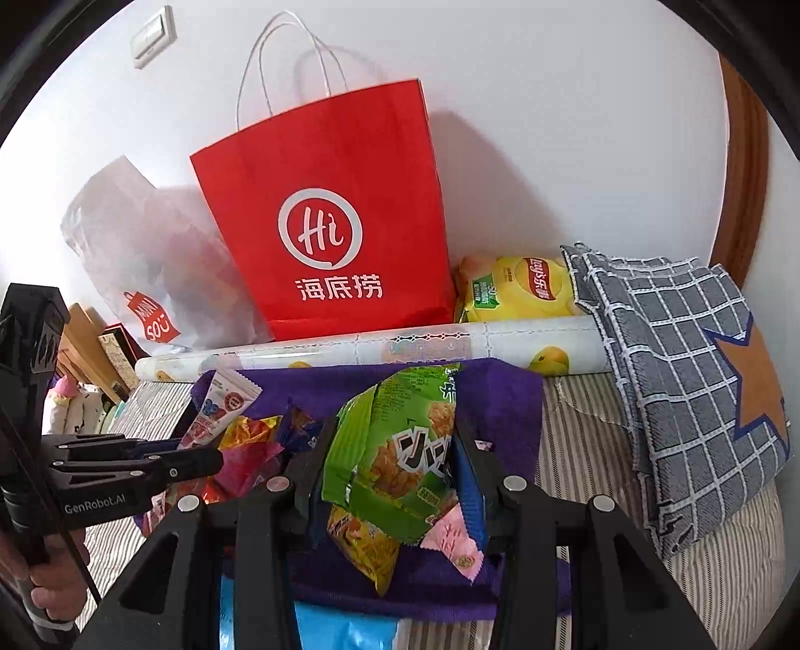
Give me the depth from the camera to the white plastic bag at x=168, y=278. About 284 millimeters.
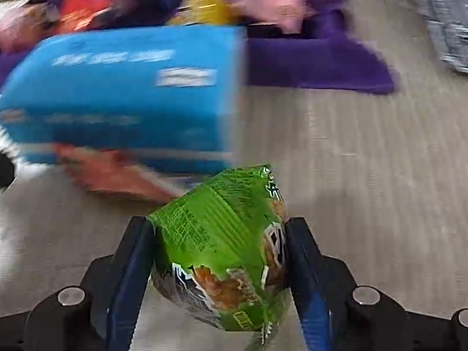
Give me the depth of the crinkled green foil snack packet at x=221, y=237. About 101 millimeters.
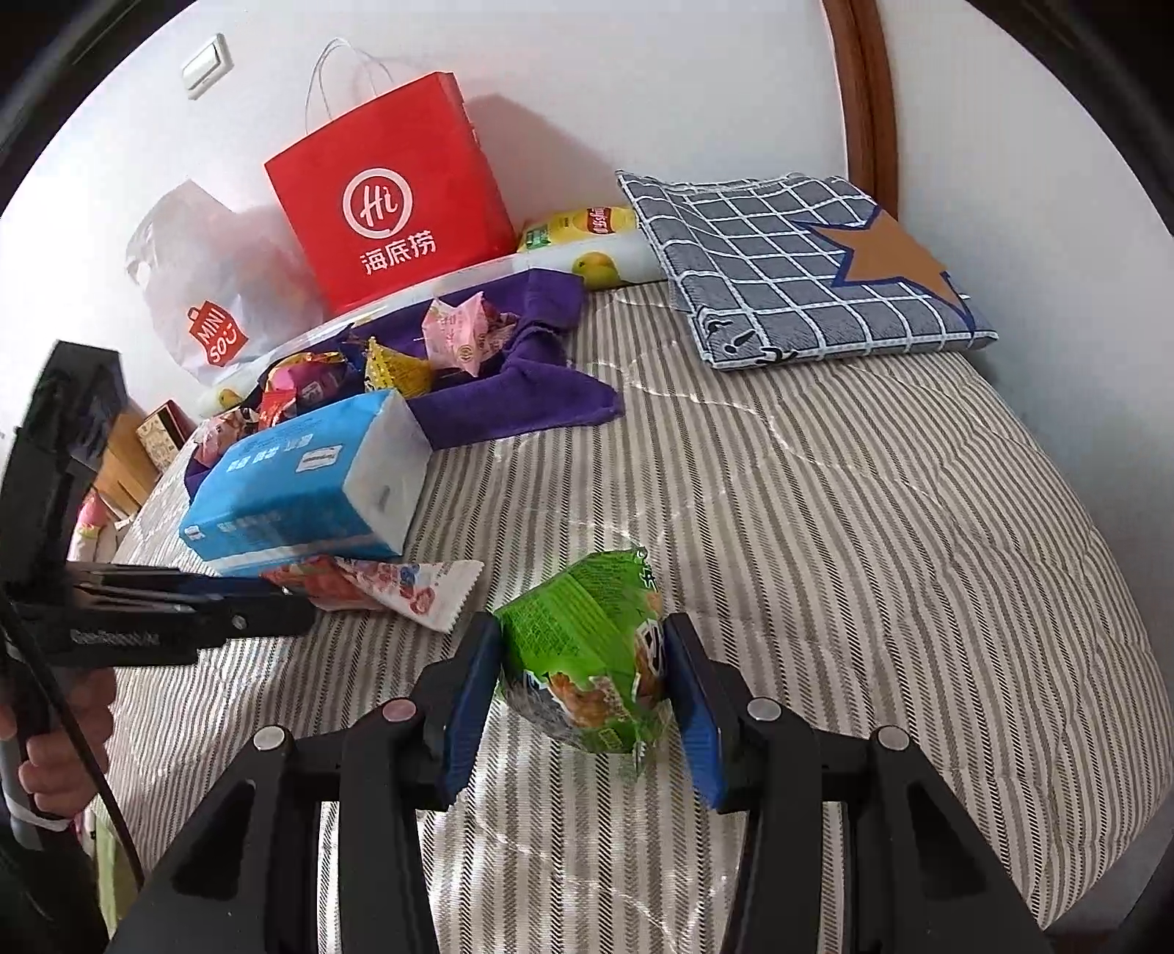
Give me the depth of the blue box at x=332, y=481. About 182 millimeters.
